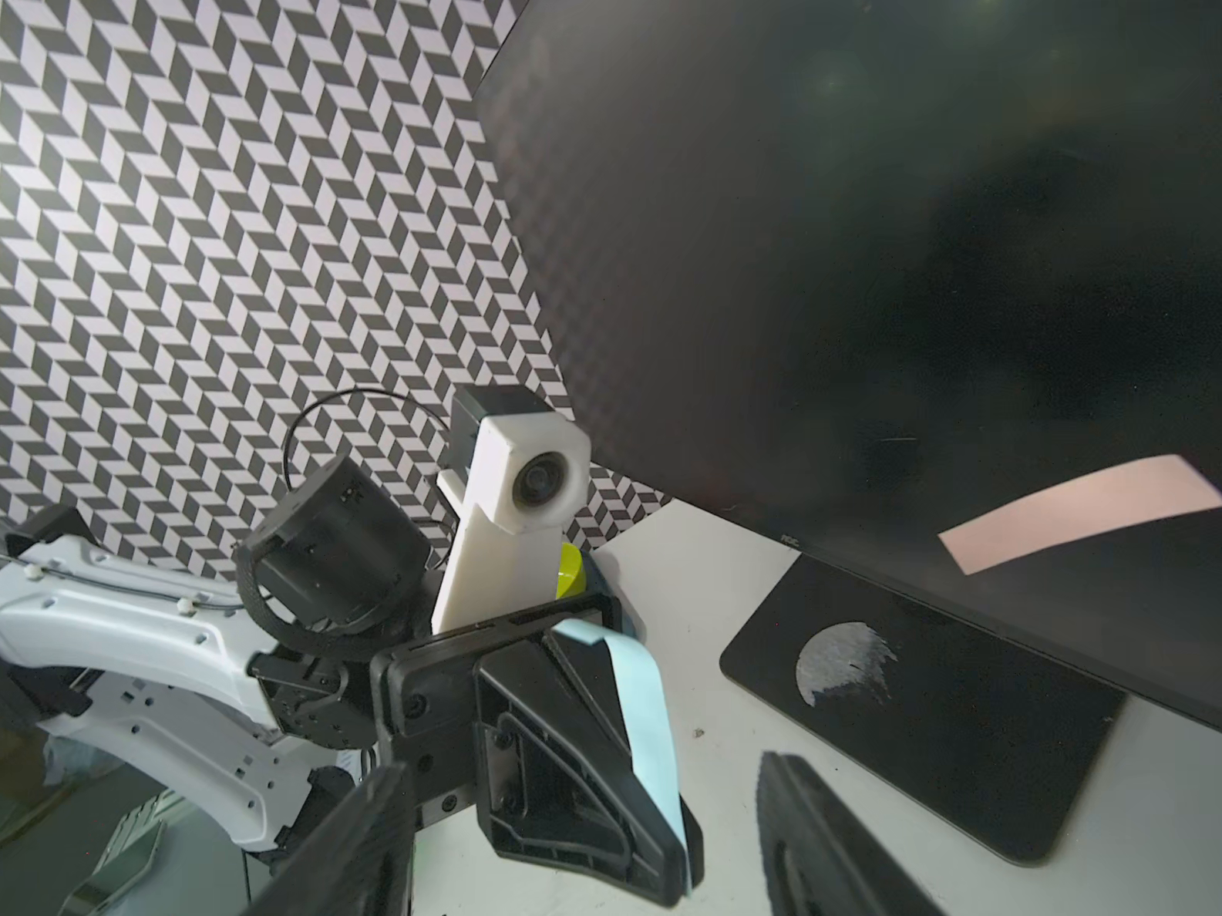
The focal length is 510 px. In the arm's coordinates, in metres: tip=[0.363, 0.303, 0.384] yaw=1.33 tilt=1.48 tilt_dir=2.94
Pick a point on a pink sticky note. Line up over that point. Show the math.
Pink sticky note: pixel (1149, 489)
Where the gripper would land: (650, 906)
Error right in the image ≈ 0.173 m
Error up in the image ≈ 0.084 m
Image right, in the arm's axes = (cos(yaw), sin(yaw)) = (cos(1.33), sin(1.33)) = (0.238, 0.971)
Image up, in the arm's axes = (-sin(yaw), cos(yaw)) = (-0.971, 0.238)
Move = error right × image right + error up × image up = 0.173 × (0.238, 0.971) + 0.084 × (-0.971, 0.238) = (-0.040, 0.188) m
Goal = tip + move = (0.363, 0.303) + (-0.040, 0.188) = (0.323, 0.491) m
Length of the move = √((-0.040)² + 0.188²) = 0.192 m
Already lined up (within 0.02 m)? 0.192 ≥ 0.02, so no
